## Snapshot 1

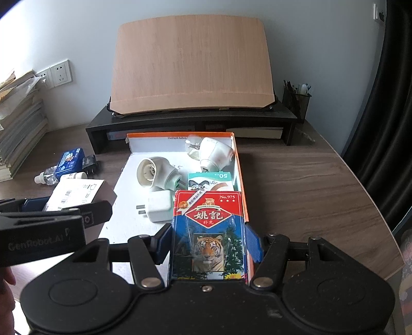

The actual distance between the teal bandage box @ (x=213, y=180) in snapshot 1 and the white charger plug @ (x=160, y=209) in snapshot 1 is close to 9.2cm.
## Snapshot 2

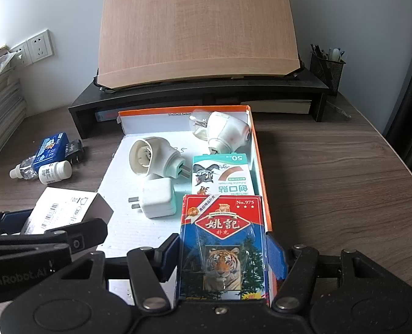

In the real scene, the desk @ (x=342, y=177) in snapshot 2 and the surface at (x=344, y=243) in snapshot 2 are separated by 11.4cm, point to point.
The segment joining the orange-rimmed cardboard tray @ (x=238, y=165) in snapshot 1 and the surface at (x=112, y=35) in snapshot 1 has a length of 51.5cm.
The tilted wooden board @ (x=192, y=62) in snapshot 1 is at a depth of 37.7cm.
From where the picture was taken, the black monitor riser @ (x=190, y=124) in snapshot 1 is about 38.8cm away.
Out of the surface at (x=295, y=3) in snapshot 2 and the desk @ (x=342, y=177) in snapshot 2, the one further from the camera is the surface at (x=295, y=3) in snapshot 2.
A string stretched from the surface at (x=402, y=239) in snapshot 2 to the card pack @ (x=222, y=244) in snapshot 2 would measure 26.2cm.
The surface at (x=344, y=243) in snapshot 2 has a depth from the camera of 21.6cm.
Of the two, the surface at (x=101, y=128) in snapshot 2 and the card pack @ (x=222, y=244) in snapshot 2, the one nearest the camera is the card pack @ (x=222, y=244) in snapshot 2.
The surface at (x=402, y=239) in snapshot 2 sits 20.3cm from the camera.
